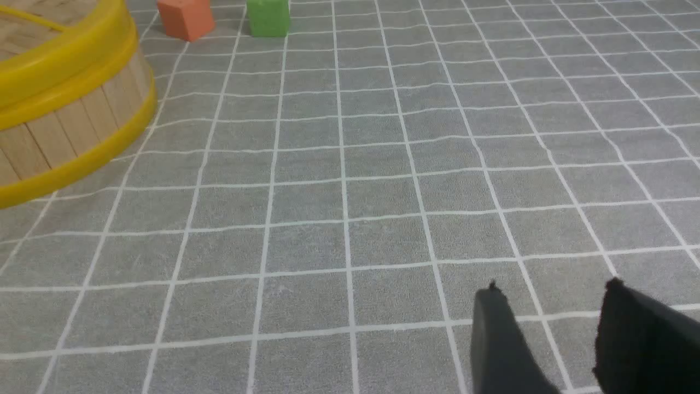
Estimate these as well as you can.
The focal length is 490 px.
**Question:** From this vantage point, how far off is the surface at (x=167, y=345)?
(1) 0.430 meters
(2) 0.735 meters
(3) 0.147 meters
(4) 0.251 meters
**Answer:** 4

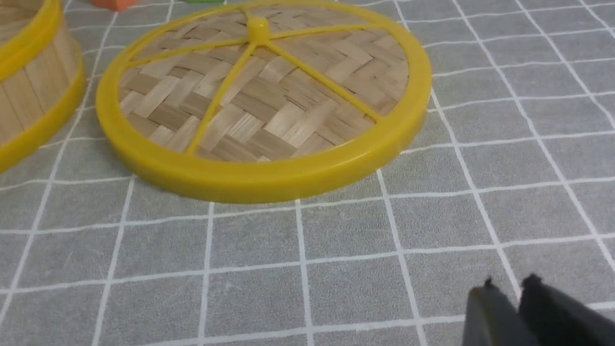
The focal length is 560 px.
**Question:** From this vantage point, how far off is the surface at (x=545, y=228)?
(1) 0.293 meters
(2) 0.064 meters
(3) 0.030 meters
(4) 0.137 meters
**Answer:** 1

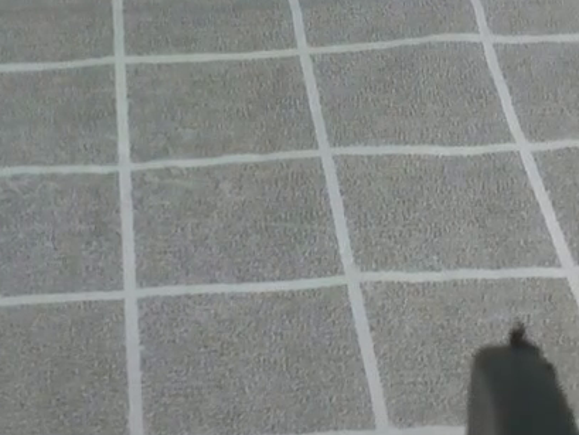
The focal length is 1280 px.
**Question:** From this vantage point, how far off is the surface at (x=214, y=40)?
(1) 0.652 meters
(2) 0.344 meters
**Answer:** 2

